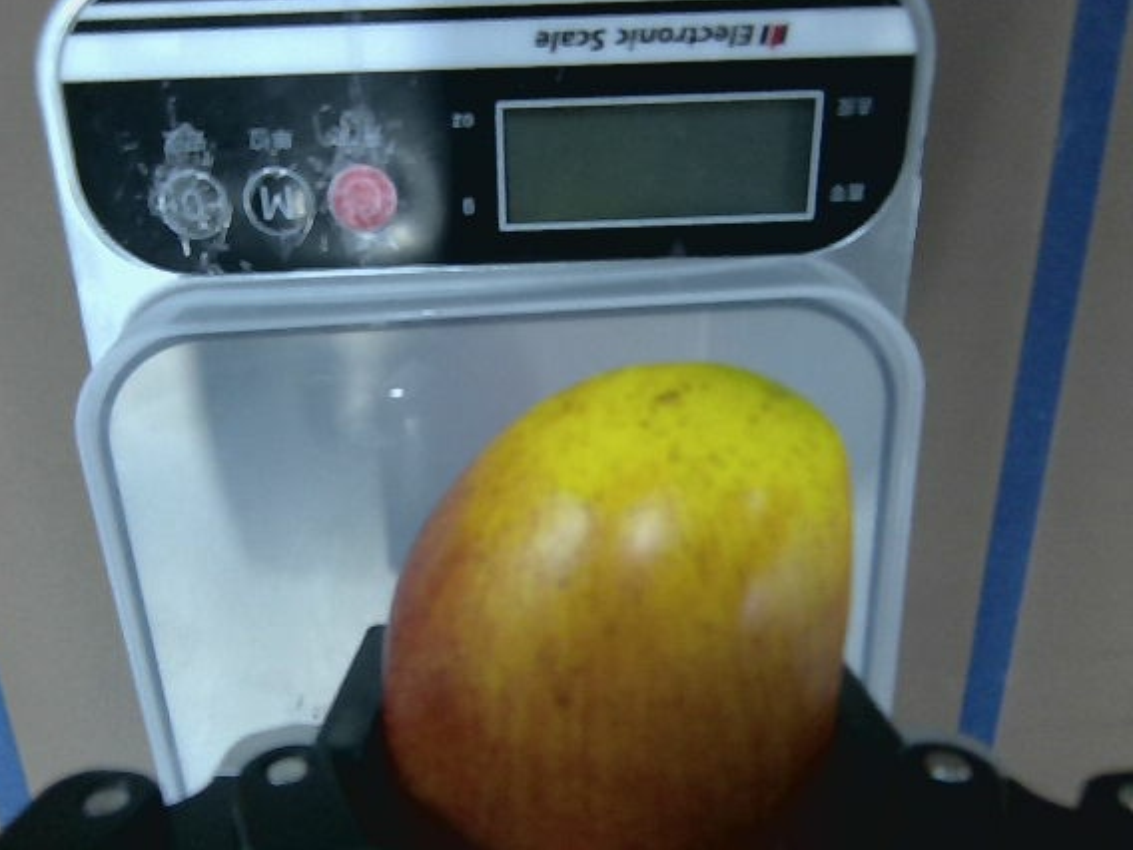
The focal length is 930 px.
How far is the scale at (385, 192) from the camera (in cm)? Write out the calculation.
Real size ≈ 16.7 cm
Edges: (85, 387), (903, 296)
Apparent size = √((903 - 85)² + (387 - 296)²) = 823 px
Distance from the camera = focal length · real size / apparent size = 930 · 16.7 / 823 = 18.9 cm
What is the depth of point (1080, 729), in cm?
24.8
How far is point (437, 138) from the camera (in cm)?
17.7
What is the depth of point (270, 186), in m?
0.179
